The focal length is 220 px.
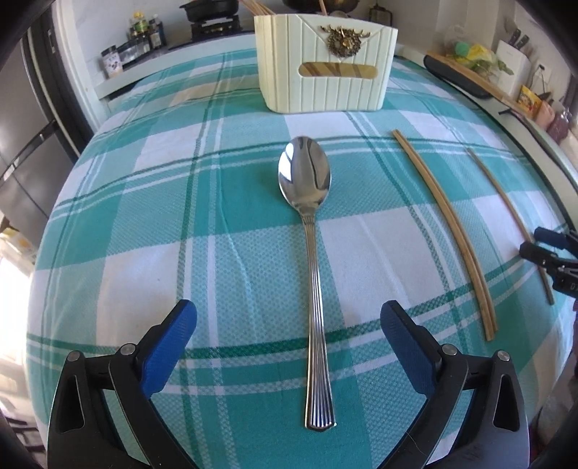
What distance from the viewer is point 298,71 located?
18.9 centimetres

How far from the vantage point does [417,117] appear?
251mm

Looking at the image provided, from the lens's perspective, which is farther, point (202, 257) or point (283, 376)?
point (202, 257)

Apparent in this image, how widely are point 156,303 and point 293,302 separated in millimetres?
89

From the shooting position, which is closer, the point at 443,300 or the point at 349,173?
the point at 443,300

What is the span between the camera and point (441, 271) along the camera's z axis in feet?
0.427

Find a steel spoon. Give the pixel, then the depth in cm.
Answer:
[312, 288], 12.8 cm

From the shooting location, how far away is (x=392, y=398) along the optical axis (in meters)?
0.092

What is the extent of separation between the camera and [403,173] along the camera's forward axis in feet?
0.598

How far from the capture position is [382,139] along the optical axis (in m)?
0.210

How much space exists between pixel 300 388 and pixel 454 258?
0.141m

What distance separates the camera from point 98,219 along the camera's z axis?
16.2cm

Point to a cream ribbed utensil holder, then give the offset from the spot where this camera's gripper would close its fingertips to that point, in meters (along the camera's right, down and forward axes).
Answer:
(325, 65), offset (0.042, -0.222, 0.053)

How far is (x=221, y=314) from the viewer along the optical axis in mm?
122

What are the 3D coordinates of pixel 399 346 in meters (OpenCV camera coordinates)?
(0.051, 0.049, 0.084)

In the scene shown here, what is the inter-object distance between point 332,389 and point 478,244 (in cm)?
16.8

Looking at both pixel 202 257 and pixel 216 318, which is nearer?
pixel 216 318

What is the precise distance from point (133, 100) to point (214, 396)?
0.558 meters

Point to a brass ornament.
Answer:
(341,39)

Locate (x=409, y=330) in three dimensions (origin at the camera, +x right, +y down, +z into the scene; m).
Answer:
(0.051, 0.038, 0.078)
